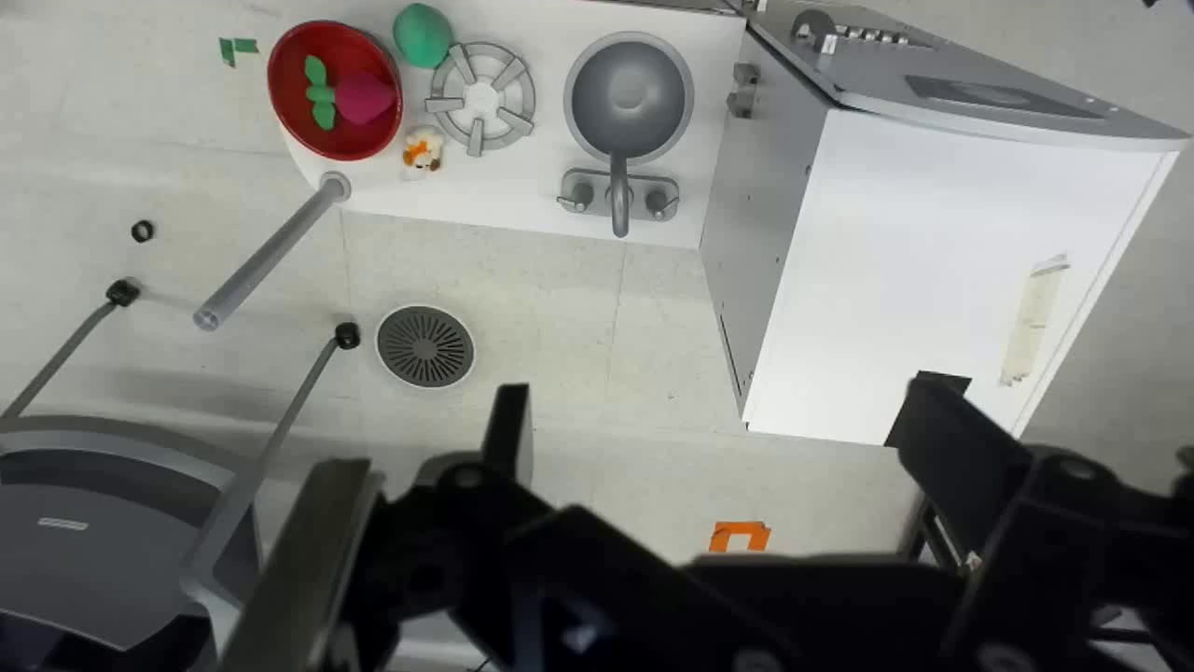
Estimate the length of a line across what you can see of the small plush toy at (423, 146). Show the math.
Actual size ≈ 5.8 cm
Endpoints: (420, 172), (426, 126)
Apparent size = √((426 - 420)² + (172 - 126)²) = 46 px
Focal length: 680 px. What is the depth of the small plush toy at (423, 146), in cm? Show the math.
Distance = focal length · actual size / apparent size = 680 · 5.8 / 46 = 85.7 cm
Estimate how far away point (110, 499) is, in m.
1.18
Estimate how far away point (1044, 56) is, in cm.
128.1
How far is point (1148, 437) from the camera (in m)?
1.71
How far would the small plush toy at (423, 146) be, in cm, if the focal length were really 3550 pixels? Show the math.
Distance = focal length · actual size / apparent size = 3550 · 5.8 / 46 = 447.6 cm
